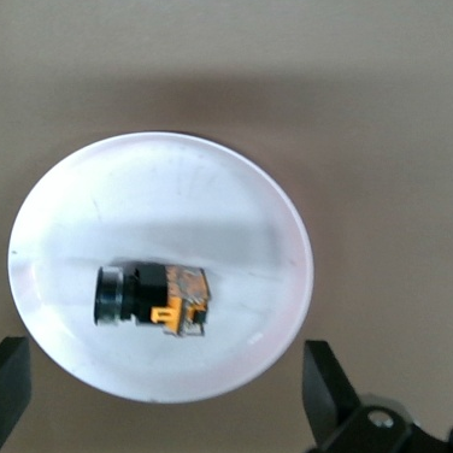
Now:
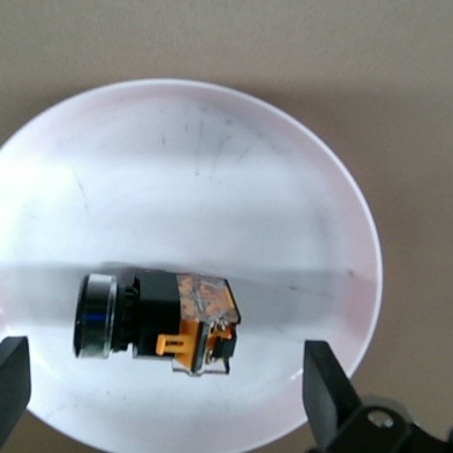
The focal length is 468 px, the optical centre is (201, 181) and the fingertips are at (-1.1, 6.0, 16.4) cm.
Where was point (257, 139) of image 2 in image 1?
[221, 168]
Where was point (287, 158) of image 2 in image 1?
[243, 181]
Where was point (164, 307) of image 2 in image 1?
[157, 289]
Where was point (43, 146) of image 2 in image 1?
[68, 176]
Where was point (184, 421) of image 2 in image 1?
[173, 371]
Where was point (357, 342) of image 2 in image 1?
[296, 312]
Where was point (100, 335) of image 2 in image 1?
[112, 309]
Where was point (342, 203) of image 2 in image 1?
[284, 214]
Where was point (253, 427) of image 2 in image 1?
[224, 376]
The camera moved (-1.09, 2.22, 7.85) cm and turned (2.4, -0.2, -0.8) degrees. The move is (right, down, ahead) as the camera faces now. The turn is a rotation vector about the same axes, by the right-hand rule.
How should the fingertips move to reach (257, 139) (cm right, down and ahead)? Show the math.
Same point in image 1: (221, 168)
Lens distortion: small
Corrected for the turn = (221, 168) rotated by (-2.4, 0.2, 0.8) degrees = (223, 188)
Disparity in y = 188 - 139 = 49 px
Pixels from centre = 188 - 181 = 7 px
Depth = (focal length · move down - pixels from centre · move ahead) / disparity = (468 · 2.22 - 7 · 7.85) / 49 = (1038.96 - 54.95) / 49 = 984.01 / 49 = 20.1 cm
Right of the camera = (x - centre x) · depth / focal length = (257 - 201) · 20.1 / 468 = 2.4 cm
Down from the camera = (y - centre y) · depth / focal length = (139 - 181) · 20.1 / 468 = -1.8 cm
From the fingertips = (right, down, depth) - fingertips = (2.4, -1.8, 20.1) - (-1.1, 6.0, 16.4) = (3.5, -7.8, 3.7) cm
Would closing now pinch that exact spot? no
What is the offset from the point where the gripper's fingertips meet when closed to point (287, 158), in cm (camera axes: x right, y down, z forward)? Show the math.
Same point in image 1: (243, 181)
Lens distortion: small
Corrected for the turn = (243, 181) rotated by (-2.4, 0.2, 0.8) degrees = (245, 201)
Disparity in y = 201 - 158 = 43 px
Pixels from centre = 201 - 181 = 20 px
Depth = (focal length · move down - pixels from centre · move ahead) / disparity = (468 · 2.22 - 20 · 7.85) / 43 = (1038.96 - 157) / 43 = 881.96 / 43 = 20.5 cm
Right of the camera = (x - centre x) · depth / focal length = (287 - 201) · 20.5 / 468 = 3.8 cm
Down from the camera = (y - centre y) · depth / focal length = (158 - 181) · 20.5 / 468 = -1.0 cm
From the fingertips = (right, down, depth) - fingertips = (3.8, -1.0, 20.5) - (-1.1, 6.0, 16.4) = (4.9, -7.0, 4.1) cm
Would closing now pinch that exact spot? no
